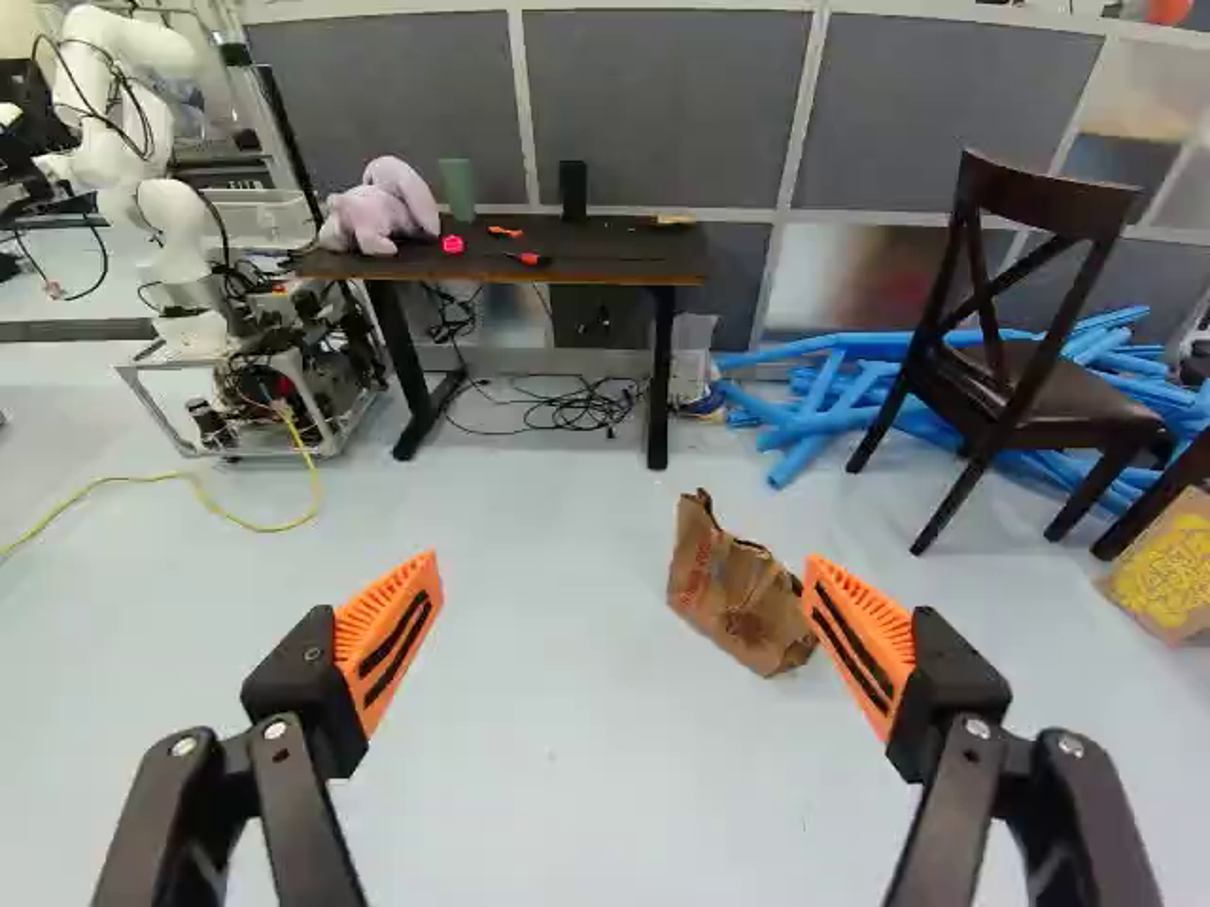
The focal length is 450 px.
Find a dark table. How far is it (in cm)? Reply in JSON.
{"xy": [653, 248], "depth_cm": 129.6}
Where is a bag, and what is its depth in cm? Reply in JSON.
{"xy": [728, 588], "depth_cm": 98.4}
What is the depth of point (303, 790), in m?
0.091
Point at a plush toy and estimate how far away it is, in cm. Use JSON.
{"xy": [380, 206], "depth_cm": 117.9}
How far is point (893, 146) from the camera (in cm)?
139.9
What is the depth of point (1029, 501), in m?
1.444
